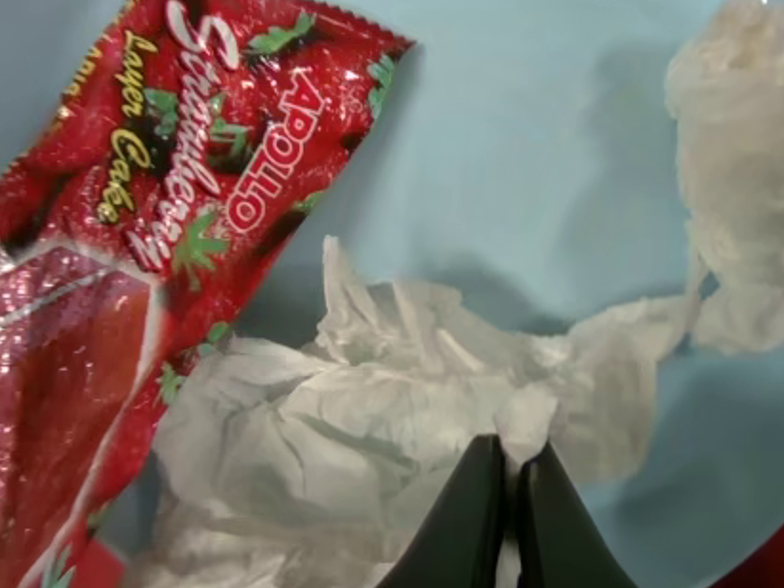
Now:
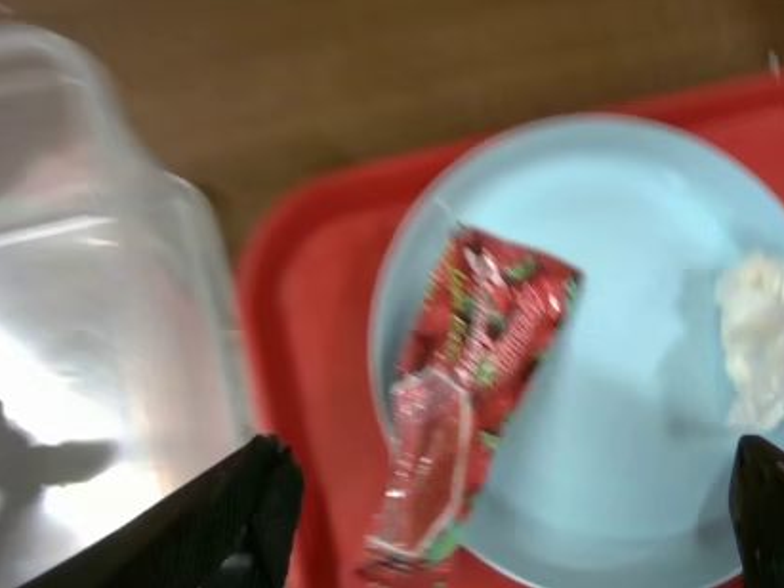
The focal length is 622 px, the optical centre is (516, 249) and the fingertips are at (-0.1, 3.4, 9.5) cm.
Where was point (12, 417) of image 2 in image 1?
out of view
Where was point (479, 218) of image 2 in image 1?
out of view
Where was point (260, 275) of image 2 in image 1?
out of view
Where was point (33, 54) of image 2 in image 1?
out of view
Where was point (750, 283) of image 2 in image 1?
[730, 59]
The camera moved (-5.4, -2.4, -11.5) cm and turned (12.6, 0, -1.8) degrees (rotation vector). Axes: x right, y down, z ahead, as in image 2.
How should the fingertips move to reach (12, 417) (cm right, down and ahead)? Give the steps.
In image 1: out of view, so can't triangulate
Depth by eye ≈ 22.5 cm
Right of the camera ≈ -18.5 cm
Down from the camera ≈ 6.2 cm
From the fingertips = (right, down, depth) - fingertips = (-18.5, 6.2, 22.5) - (-0.1, 3.4, 9.5) = (-18.4, 2.8, 13.0) cm
Between the fingers? no
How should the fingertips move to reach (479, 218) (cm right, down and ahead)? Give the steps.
In image 1: out of view, so can't triangulate
Depth by eye ≈ 25.2 cm
Right of the camera = (x - centre x) × depth / focal length = (479 - 516) × 25.2 / 622 = -1.5 cm
Down from the camera = (y - centre y) × depth / focal length = (218 - 249) × 25.2 / 622 = -1.3 cm
From the fingertips = (right, down, depth) - fingertips = (-1.5, -1.3, 25.2) - (-0.1, 3.4, 9.5) = (-1.4, -4.7, 15.7) cm
Between the fingers? no
